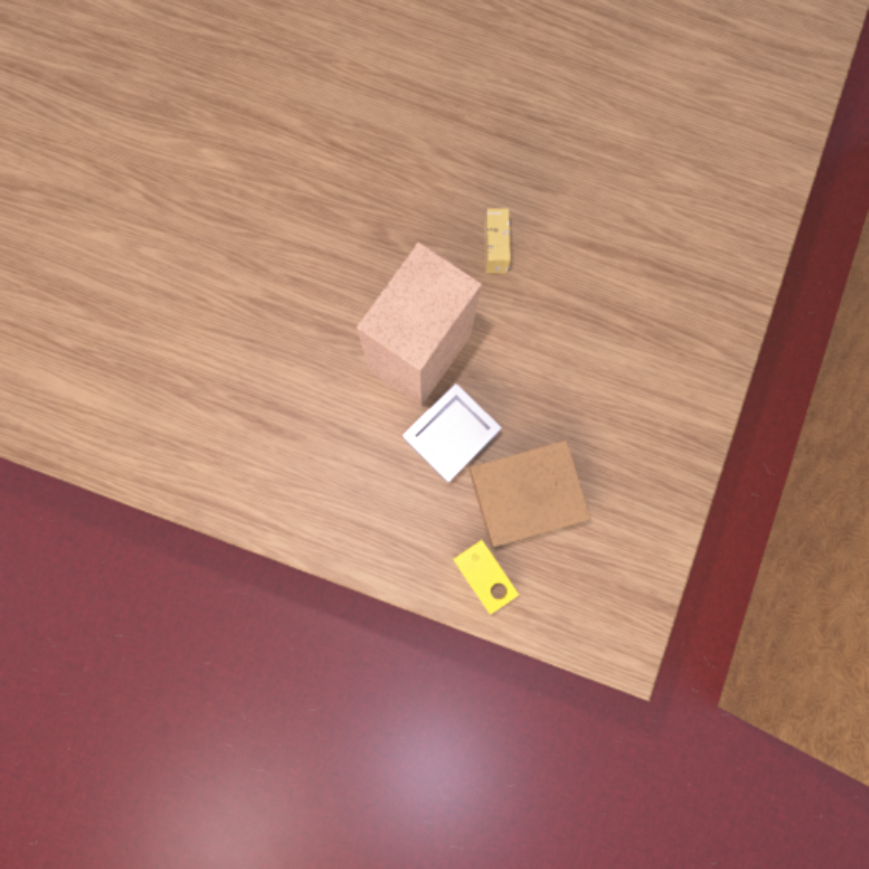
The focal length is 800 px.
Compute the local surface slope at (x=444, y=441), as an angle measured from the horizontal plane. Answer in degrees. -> approx. 0 deg
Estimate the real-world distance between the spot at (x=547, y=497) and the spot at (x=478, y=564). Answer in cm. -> approx. 10.4 cm
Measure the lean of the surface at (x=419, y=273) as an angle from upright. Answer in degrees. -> approx. 90 deg
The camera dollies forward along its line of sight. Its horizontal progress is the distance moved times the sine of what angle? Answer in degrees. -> approx. 8 deg
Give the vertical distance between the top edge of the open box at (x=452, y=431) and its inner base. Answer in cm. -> approx. 2.9 cm
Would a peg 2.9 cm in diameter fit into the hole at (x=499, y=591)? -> no
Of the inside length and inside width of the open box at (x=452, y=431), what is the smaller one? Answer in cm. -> approx. 5.4 cm
